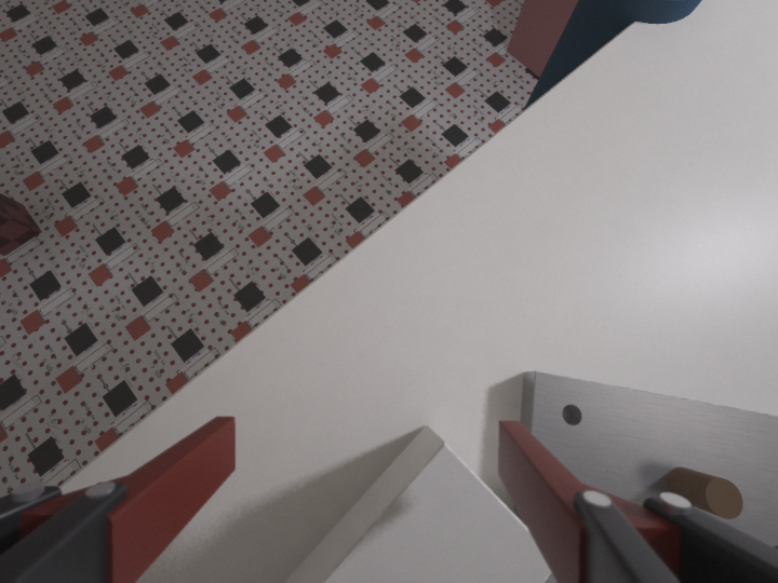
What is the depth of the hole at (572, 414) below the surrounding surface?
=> approx. 0.9 cm
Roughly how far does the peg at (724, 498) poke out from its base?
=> approx. 2.1 cm
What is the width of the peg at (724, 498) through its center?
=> approx. 1.6 cm
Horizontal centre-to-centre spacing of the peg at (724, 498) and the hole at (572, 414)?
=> approx. 6.1 cm
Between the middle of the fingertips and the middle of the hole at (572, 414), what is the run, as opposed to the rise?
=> approx. 10.5 cm
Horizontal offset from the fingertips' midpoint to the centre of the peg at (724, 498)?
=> approx. 15.9 cm
